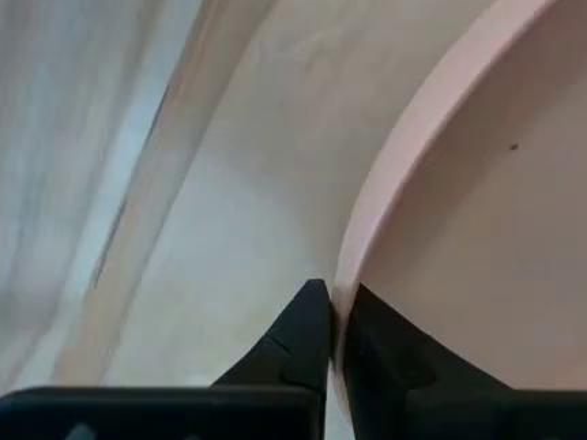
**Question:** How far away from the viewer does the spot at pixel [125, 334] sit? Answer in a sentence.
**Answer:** The spot at pixel [125, 334] lies at roughly 141 mm from the camera.

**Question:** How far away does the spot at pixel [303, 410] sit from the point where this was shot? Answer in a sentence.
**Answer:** The spot at pixel [303, 410] lies at roughly 35 mm from the camera.

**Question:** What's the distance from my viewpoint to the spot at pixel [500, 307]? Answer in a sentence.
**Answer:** From the lens, the spot at pixel [500, 307] is about 136 mm away.

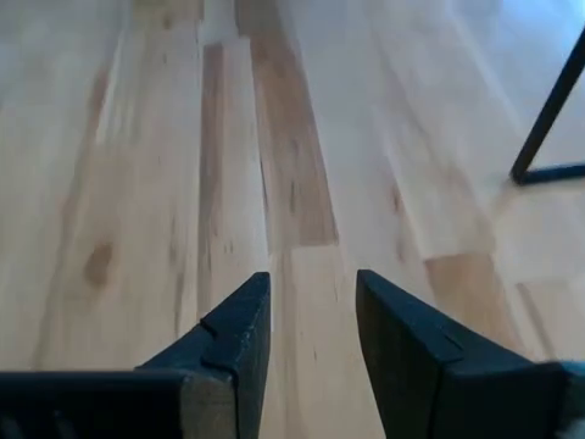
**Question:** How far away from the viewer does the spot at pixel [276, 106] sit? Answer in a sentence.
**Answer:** The spot at pixel [276, 106] lies at roughly 313 mm from the camera.

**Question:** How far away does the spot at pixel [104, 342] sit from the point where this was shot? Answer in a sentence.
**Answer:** The spot at pixel [104, 342] lies at roughly 220 mm from the camera.

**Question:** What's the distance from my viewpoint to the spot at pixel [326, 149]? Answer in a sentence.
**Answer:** From the lens, the spot at pixel [326, 149] is about 283 mm away.

